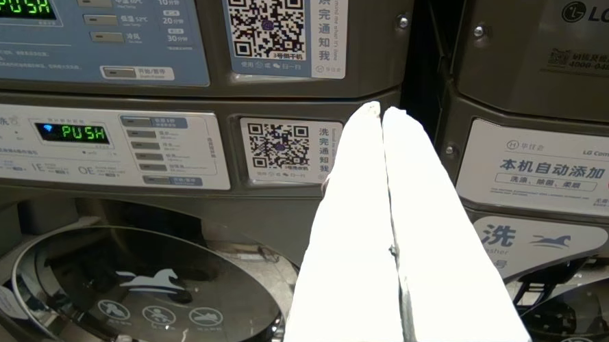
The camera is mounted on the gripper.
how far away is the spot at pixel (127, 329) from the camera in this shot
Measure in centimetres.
78.1 centimetres
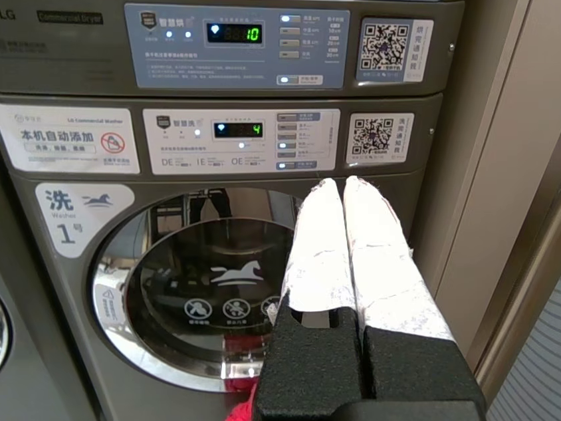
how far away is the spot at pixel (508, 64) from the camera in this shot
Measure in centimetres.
58.7 centimetres
